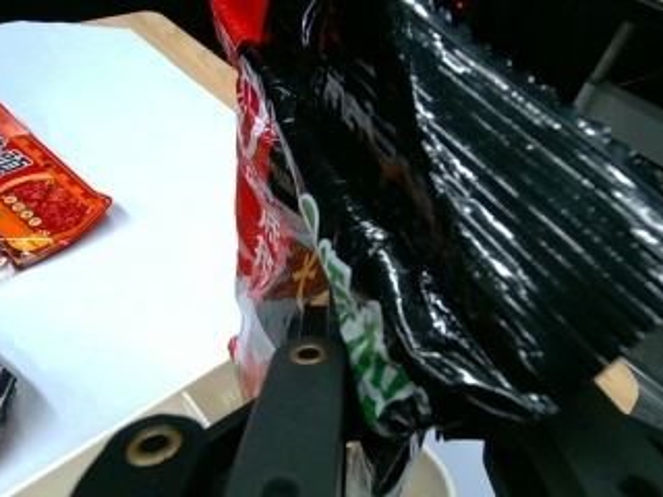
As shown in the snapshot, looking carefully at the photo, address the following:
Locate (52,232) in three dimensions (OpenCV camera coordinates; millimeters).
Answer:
(-218, -12, 363)

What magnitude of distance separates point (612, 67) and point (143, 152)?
143.0 centimetres

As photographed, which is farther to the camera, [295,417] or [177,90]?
[177,90]

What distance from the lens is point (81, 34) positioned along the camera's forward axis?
58.8 cm

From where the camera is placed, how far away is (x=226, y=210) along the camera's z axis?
41.6 centimetres

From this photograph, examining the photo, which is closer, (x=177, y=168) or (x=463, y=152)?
(x=463, y=152)

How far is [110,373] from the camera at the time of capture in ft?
0.998

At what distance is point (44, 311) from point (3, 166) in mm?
160

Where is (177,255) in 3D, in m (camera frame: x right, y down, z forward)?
(-0.126, 0.006, 0.376)

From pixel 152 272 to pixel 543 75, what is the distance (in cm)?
196.8

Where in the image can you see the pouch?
(431, 195)

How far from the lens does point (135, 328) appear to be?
329 millimetres

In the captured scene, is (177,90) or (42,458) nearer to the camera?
(42,458)

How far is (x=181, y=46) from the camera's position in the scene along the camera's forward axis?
61.9 cm

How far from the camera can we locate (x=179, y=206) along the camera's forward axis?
41.2cm

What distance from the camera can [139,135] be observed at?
0.469 metres

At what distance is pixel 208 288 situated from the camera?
35.8cm

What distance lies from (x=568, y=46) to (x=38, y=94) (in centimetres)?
186.4
